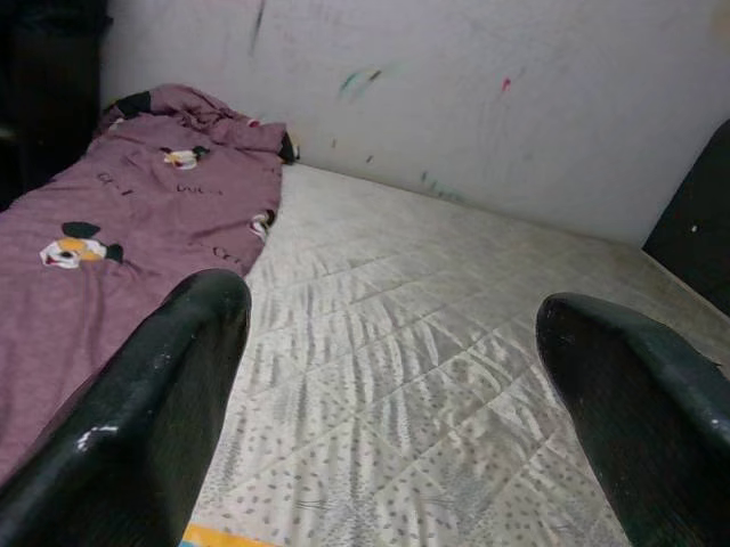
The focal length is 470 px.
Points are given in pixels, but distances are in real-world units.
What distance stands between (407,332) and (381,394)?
0.554 feet

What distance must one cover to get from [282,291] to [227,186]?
0.364 metres

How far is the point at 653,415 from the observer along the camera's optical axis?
2.61 inches

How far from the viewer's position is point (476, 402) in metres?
0.685

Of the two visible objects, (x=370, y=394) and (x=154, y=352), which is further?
(x=370, y=394)

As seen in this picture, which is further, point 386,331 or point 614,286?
point 614,286

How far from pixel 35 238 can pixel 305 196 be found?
61.4cm

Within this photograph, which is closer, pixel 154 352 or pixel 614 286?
pixel 154 352

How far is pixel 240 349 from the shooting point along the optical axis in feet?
0.324

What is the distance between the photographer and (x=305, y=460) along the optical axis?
52.4 centimetres

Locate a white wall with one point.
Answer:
(456,92)

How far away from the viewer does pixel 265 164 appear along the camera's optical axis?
1205 mm

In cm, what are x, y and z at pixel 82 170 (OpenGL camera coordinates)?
(-57.4, 20.3, -91.8)

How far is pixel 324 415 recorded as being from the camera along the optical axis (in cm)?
58.7

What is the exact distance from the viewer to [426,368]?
0.724 m

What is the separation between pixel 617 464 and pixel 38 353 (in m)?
0.615

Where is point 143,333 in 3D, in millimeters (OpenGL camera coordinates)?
(-35, -10, -71)

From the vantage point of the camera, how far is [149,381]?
2.44 inches
